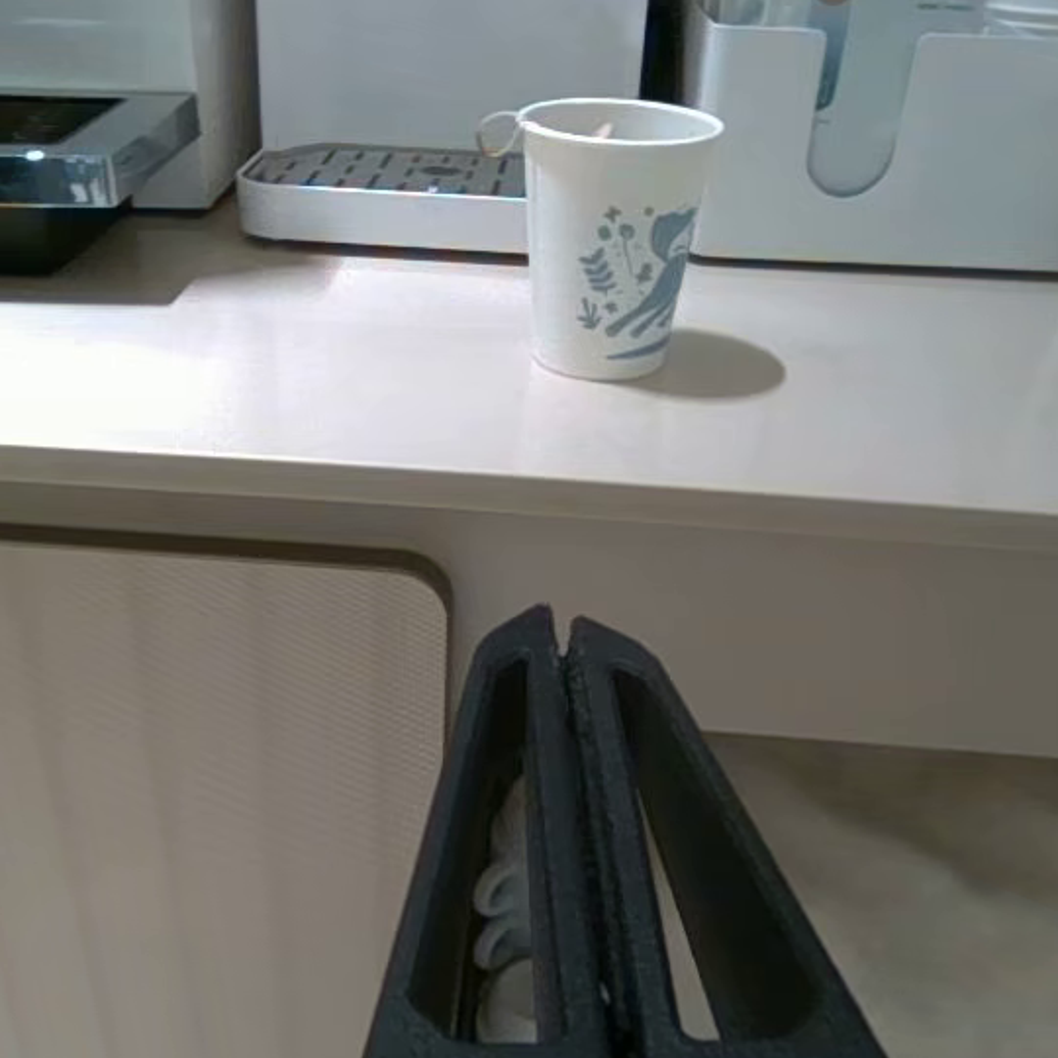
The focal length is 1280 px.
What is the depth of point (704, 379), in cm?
49.5
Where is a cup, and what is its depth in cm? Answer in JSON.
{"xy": [620, 149], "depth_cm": 43.0}
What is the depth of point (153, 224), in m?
0.633
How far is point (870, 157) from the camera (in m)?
0.577
